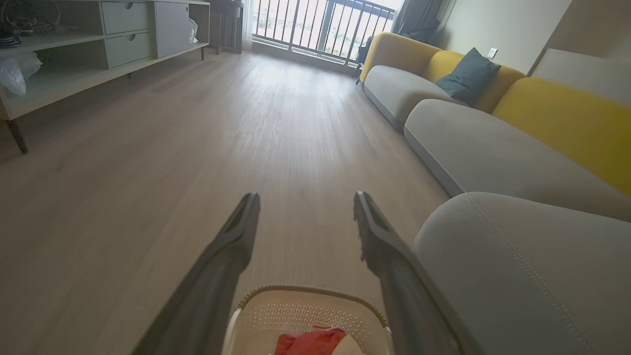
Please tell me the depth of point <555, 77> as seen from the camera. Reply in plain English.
From where the picture was taken, point <555, 77> is about 1.31 m away.
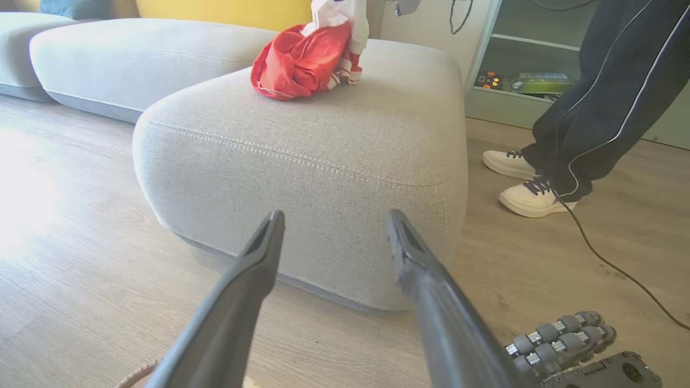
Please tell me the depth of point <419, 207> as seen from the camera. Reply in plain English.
From where the picture was taken, point <419, 207> is about 0.33 m away.
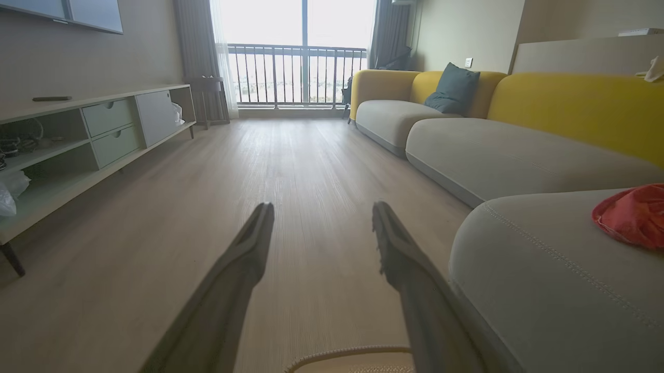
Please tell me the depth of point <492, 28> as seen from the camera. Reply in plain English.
From where the picture was taken, point <492, 28> is about 1.74 m away.
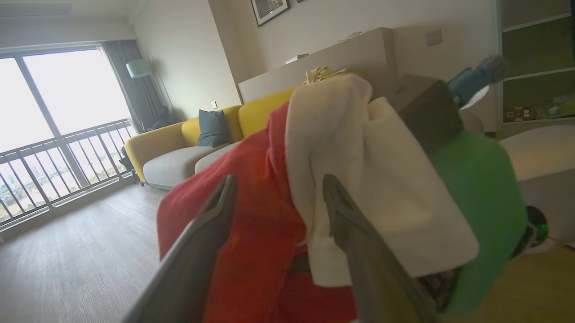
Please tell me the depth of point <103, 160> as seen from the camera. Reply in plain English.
From where the picture was taken, point <103, 160> is about 2.66 m away.
